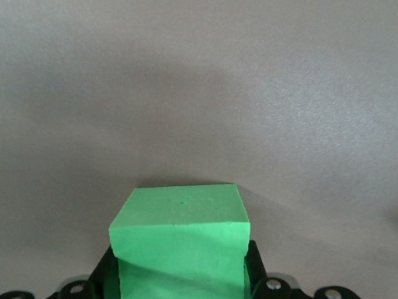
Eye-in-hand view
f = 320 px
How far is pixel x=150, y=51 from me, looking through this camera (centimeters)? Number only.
18.0
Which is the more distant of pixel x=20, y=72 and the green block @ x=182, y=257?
pixel x=20, y=72
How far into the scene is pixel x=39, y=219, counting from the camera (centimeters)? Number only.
19.7
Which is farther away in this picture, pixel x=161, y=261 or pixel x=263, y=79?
pixel x=263, y=79
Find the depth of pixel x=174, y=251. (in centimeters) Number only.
13.5
